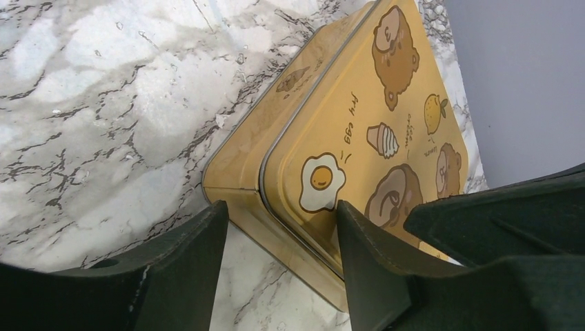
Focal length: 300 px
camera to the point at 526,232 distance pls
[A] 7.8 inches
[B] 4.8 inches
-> B
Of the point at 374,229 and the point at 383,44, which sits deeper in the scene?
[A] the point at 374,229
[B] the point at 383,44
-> B
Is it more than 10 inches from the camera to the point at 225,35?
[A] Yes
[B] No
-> B
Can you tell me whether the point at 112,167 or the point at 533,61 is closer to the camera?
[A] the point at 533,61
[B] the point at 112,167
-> B
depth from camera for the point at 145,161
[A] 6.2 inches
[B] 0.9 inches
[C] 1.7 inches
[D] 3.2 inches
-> A
